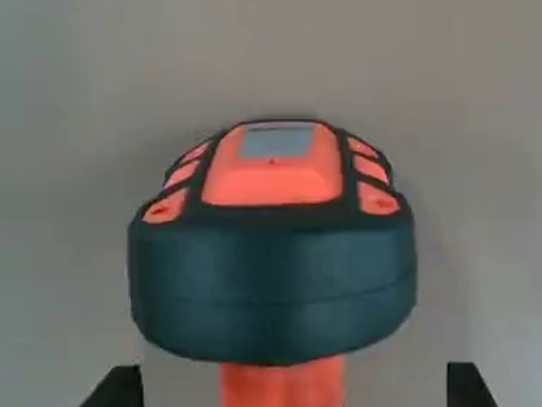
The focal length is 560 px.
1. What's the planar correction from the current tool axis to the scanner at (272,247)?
left: 0.003 m / up: 0.045 m
